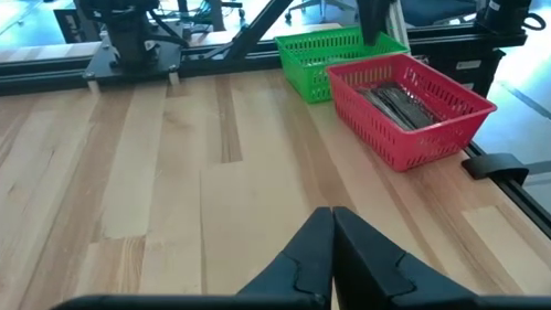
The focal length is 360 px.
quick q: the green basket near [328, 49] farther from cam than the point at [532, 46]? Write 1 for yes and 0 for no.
0
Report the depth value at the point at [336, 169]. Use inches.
14.0 inches.
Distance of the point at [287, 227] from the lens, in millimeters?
299 millimeters.
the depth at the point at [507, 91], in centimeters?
220.4 centimeters.
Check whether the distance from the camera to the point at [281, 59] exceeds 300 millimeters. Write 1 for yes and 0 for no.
1
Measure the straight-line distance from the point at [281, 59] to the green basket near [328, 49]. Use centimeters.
7.8 centimeters.
